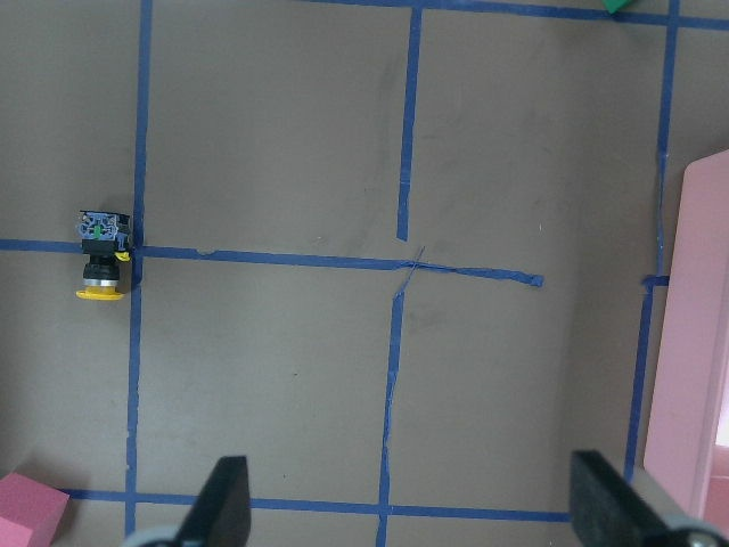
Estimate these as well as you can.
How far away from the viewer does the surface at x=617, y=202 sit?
Approximately 494 mm.
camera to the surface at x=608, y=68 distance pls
Estimated at 486 mm.
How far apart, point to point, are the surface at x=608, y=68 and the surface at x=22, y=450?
Around 655 mm, point to point.
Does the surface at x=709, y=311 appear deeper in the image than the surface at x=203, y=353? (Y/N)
N
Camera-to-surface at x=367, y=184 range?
Somewhere near 490 mm.
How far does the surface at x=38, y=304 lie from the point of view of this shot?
The surface at x=38, y=304 sits about 492 mm away.
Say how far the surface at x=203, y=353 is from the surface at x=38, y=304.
Just about 160 mm.
